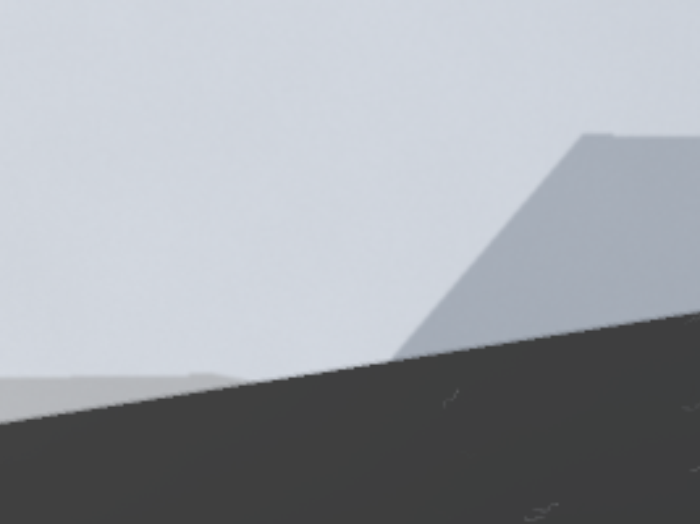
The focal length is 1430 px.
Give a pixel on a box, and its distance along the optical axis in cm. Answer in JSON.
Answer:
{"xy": [239, 113], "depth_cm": 15.4}

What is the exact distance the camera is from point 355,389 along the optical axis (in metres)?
0.277

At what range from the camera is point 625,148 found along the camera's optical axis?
153 mm

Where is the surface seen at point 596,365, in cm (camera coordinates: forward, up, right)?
(27.1, -2.0, 4.7)

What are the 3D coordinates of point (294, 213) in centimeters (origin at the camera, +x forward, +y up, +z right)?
(15.8, 0.5, -0.6)

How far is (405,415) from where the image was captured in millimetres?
278

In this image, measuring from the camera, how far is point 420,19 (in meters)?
0.149

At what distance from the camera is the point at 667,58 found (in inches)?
5.85

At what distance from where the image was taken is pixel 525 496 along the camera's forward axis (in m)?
0.284

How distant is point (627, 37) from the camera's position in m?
0.148

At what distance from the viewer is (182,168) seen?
6.18 inches
